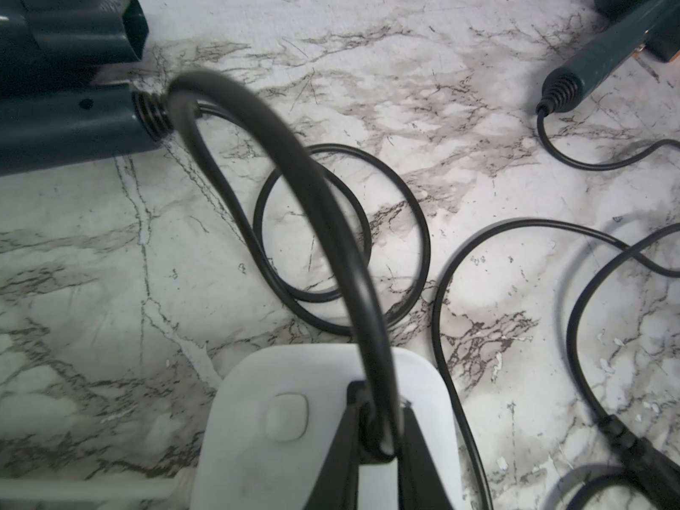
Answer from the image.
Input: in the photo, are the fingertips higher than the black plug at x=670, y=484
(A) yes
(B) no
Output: (A)
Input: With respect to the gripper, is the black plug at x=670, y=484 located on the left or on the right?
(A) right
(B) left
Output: (A)
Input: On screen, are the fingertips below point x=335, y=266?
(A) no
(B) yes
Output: (B)
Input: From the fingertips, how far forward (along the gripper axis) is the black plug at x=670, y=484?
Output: 10 mm
